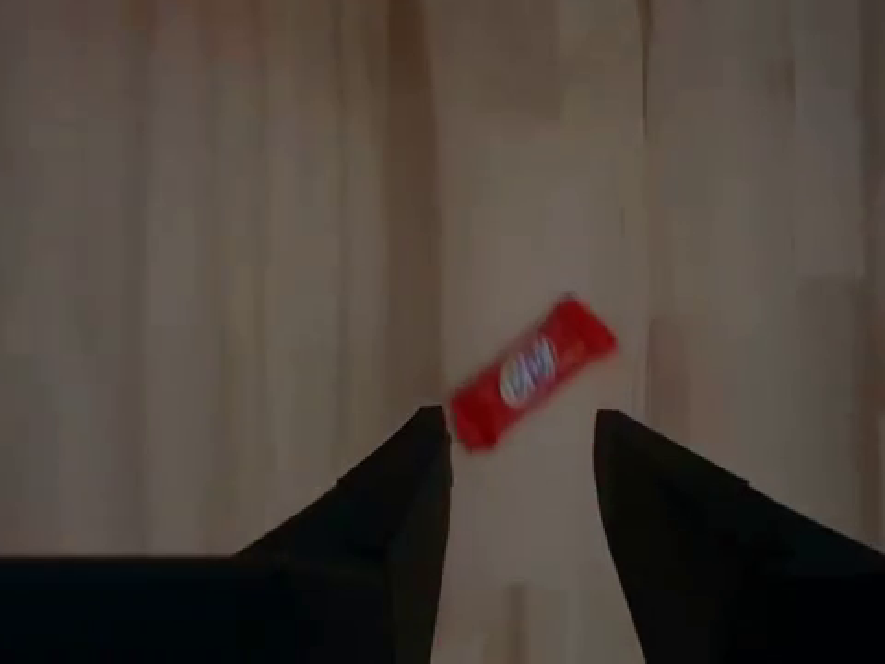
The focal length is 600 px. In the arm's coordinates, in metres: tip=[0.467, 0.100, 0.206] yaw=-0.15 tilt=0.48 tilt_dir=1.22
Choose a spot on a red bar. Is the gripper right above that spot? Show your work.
Red bar: at (531, 375)
Spot straight below the gripper: (458, 421)
Gap right in the image ≈ 0.037 m
Gap up in the image ≈ 0.024 m
Image right, in the arm's axes = (cos(yaw), sin(yaw)) = (cos(-0.15), sin(-0.15)) = (0.989, -0.149)
Image up, in the arm's axes = (-sin(yaw), cos(yaw)) = (0.149, 0.989)
Move = gap right · image right + gap up · image up = 0.037 · (0.989, -0.149) + 0.024 · (0.149, 0.989) = (0.040, 0.018) m
New position = tip + move = (0.467, 0.100) + (0.040, 0.018) = (0.507, 0.118) m
Length of the move = √(0.040² + 0.018²) = 0.044 m
Lined up (within 0.02 m)? 0.044 ≥ 0.02, so no
